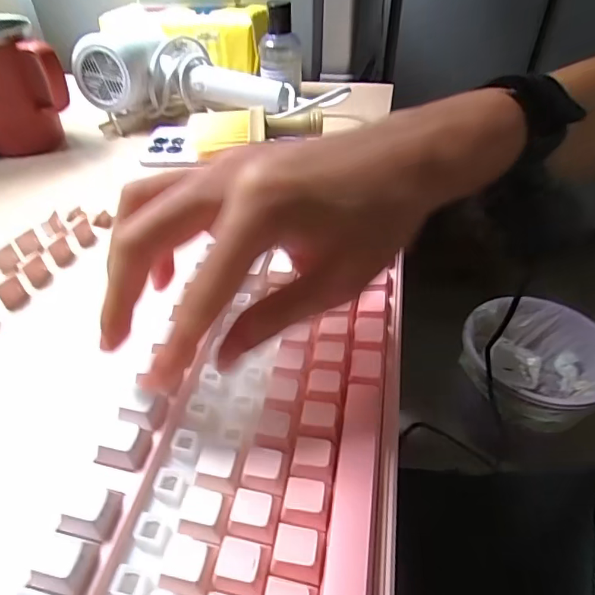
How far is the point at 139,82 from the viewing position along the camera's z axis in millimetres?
476

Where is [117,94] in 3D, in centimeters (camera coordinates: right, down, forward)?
(-19.1, -21.2, 47.4)

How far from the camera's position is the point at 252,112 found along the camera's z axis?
1.539 ft

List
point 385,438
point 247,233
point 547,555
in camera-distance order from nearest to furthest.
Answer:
1. point 247,233
2. point 385,438
3. point 547,555

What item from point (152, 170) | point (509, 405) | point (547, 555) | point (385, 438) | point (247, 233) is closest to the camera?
point (247, 233)

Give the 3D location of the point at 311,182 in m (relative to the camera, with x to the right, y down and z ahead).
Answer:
(0.004, -0.040, 0.160)

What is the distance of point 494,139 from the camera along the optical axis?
0.217 metres

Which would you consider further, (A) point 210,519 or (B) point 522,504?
(B) point 522,504

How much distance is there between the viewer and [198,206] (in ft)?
0.549

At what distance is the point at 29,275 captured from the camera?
1.007 ft

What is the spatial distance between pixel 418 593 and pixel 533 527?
111 mm

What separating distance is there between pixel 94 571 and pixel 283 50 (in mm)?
549

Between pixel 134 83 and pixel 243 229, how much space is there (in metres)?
0.406

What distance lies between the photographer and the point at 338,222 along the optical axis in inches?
6.51

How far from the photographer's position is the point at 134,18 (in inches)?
21.99

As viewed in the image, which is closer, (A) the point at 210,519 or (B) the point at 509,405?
(A) the point at 210,519

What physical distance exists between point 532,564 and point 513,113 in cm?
34.9

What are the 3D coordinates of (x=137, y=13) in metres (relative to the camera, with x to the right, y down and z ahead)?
(-0.200, -0.347, 0.558)

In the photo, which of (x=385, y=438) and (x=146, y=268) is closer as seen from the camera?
(x=146, y=268)

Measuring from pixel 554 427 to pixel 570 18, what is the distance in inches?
43.45

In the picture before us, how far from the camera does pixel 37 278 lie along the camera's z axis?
31.1cm

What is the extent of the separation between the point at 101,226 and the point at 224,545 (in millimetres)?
291

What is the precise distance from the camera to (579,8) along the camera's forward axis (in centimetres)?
127.7
